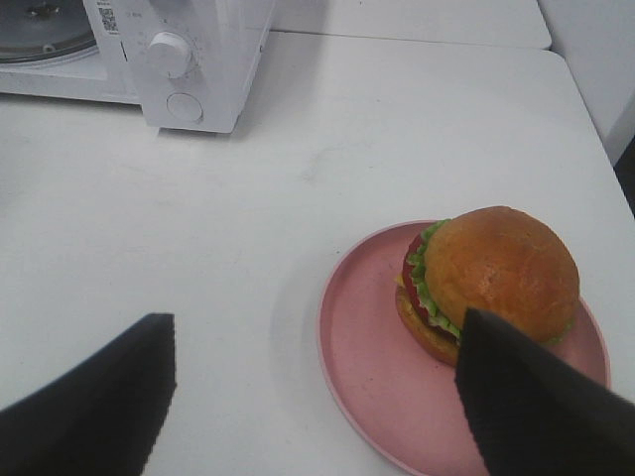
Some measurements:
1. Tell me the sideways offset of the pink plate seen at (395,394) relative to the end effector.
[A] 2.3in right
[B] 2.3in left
A
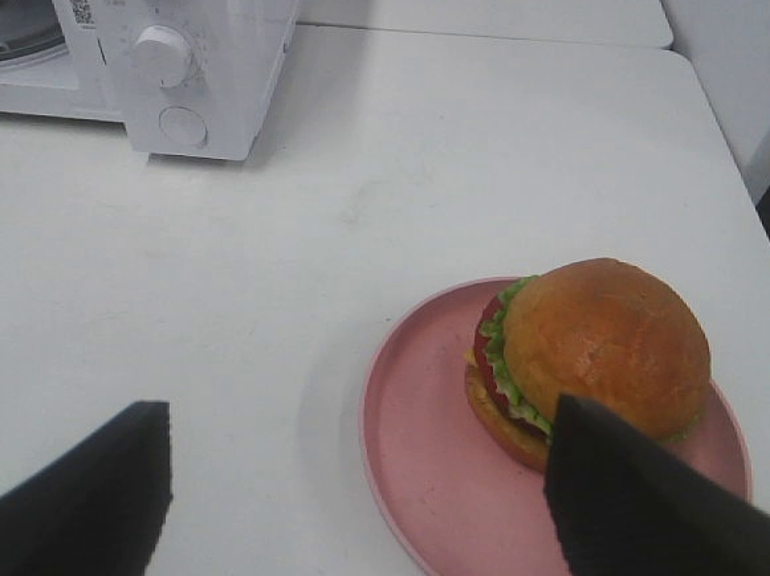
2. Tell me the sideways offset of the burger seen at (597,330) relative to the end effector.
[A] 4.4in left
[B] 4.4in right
B
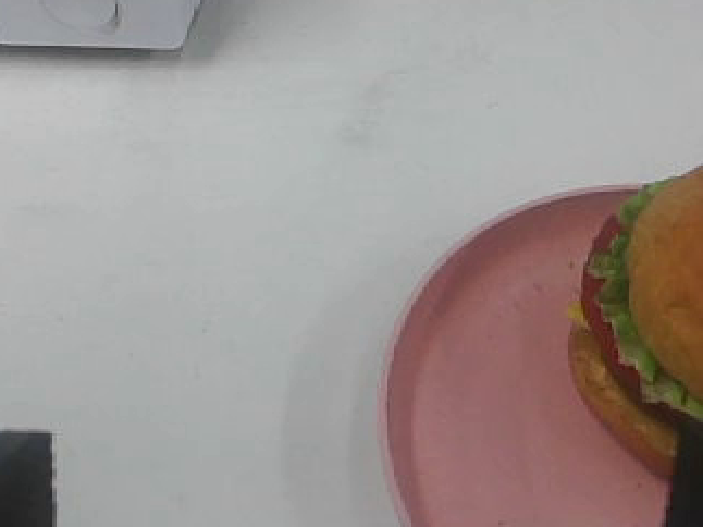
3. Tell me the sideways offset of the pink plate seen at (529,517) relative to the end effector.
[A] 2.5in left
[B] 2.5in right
B
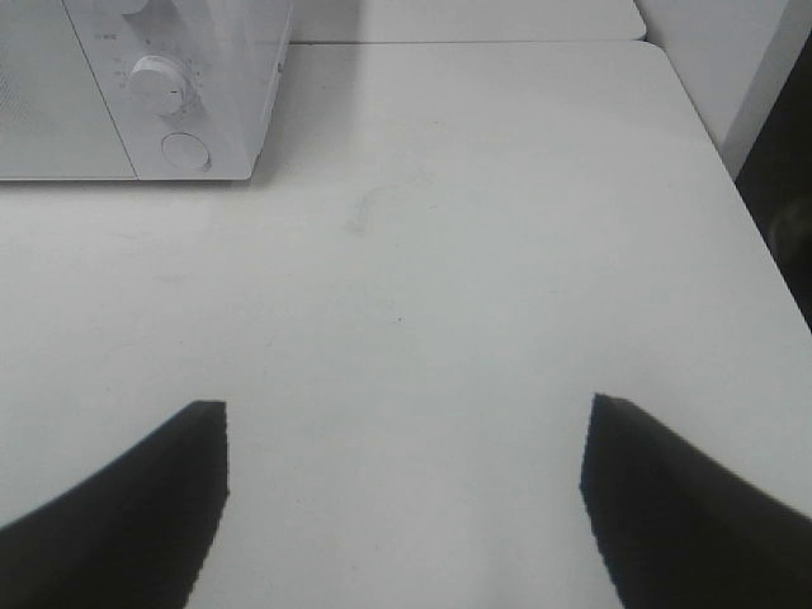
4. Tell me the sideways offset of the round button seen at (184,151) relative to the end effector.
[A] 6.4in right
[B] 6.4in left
B
